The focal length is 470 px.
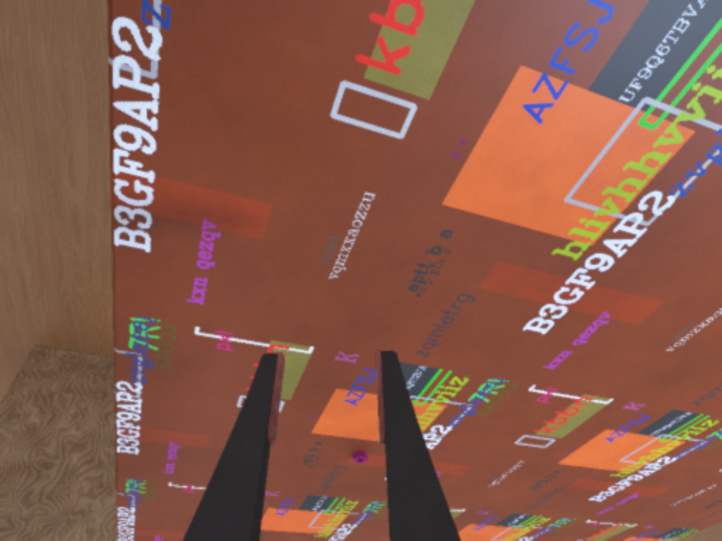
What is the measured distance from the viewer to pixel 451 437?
1.091 feet

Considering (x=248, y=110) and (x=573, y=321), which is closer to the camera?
(x=248, y=110)

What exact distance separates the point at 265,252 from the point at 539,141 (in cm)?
11.8

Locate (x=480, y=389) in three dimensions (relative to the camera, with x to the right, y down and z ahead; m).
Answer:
(0.073, 0.073, 0.289)

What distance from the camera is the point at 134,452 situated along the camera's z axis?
32.9 cm

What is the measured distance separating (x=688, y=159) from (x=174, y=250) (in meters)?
0.209

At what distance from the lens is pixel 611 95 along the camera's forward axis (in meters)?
0.160

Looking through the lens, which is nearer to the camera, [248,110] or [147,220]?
[248,110]

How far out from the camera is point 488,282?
223 mm

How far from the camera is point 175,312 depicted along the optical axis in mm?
228

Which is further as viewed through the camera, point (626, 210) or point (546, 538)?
point (546, 538)

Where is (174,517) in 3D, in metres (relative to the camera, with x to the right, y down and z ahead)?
(-0.166, 0.220, 0.419)

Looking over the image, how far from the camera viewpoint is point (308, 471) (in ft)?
1.189

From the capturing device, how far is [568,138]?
0.171 meters

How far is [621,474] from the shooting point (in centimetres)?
39.2

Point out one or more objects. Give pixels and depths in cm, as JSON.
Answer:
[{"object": "nut", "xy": [360, 457], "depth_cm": 33.7}]

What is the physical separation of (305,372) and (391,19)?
0.622ft
